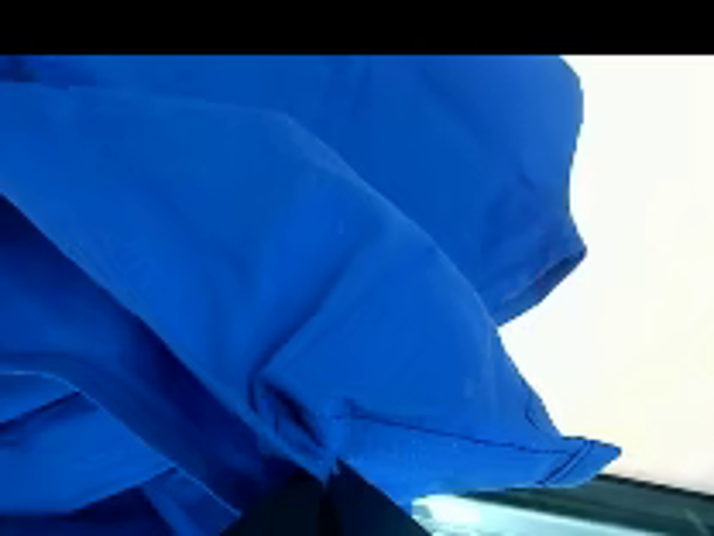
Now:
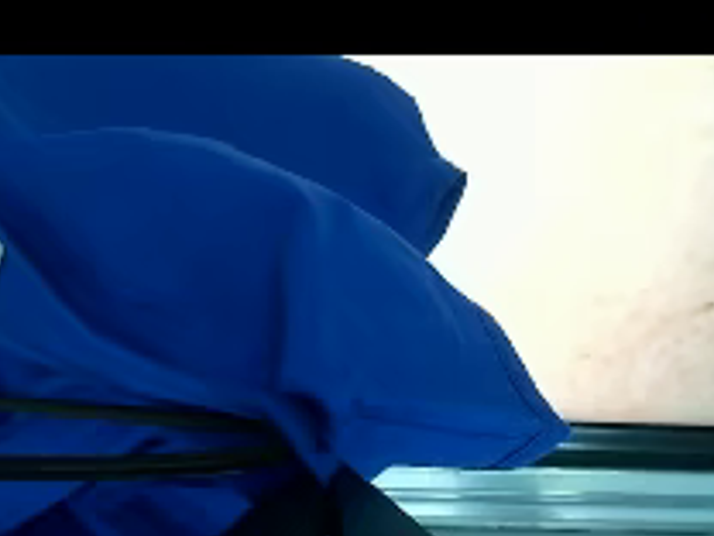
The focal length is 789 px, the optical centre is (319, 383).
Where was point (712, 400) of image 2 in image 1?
out of view
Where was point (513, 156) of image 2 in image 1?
[712, 202]
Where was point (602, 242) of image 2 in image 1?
out of view
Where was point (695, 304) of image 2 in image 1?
out of view
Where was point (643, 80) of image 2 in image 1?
out of view
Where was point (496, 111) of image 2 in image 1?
[708, 150]
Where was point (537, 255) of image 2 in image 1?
[707, 313]
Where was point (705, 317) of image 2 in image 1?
out of view
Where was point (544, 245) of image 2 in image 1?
out of view
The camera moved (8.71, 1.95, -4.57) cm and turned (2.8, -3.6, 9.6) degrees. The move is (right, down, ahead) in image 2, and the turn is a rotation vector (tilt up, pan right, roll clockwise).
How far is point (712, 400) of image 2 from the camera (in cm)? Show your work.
Match in image 1: out of view, so can't triangulate
Depth by eye ≈ 43.5 cm
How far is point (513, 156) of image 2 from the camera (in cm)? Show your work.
Match in image 1: (712, 202)
Lens distortion: small
Without the rotation = (712, 202) rotated by (-2.8, 3.6, -9.6) degrees = (737, 169)
Parallax in x = 737 − 513 = 224 px
Pixels from centre = 737 − 319 = 418 px
Depth = (focal length × move right − pixels from centre × move ahead) / parallax = (789 × 8.71 − 418 × (-4.57)) / 224 = (6872.19 − (-1910.26)) / 224 = 8782.45 / 224 = 39.2 cm
